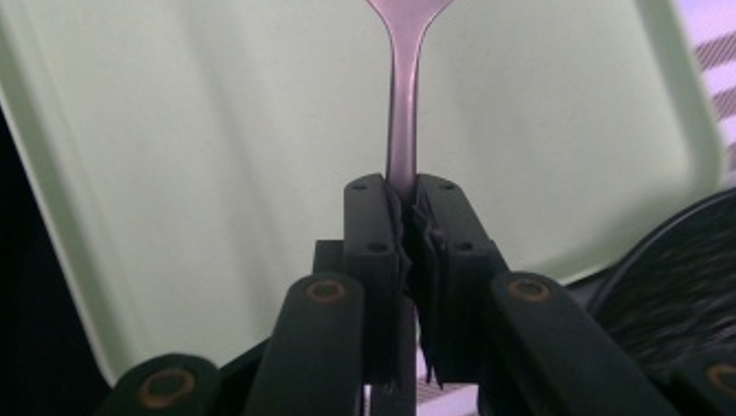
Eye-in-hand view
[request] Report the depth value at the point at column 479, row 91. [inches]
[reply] 8.0
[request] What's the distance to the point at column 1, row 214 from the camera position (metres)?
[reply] 0.196
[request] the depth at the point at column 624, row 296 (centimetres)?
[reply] 19.4
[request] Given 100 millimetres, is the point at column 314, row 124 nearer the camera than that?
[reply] no
